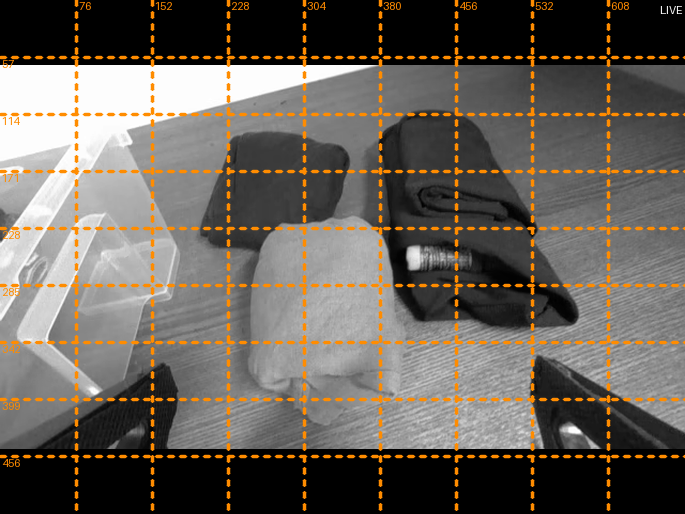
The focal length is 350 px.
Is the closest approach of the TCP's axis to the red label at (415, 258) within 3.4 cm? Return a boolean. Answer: false
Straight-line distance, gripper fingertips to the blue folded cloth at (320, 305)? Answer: That's about 9.9 cm.
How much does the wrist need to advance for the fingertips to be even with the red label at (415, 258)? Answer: That'd be 15.0 cm.
